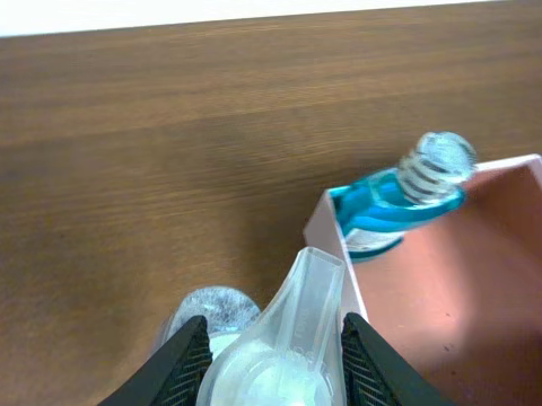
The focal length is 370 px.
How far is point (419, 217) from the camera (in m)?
0.228
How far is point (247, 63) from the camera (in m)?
0.432
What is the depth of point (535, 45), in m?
0.501
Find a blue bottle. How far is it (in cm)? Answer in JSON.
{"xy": [411, 192], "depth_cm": 20.8}
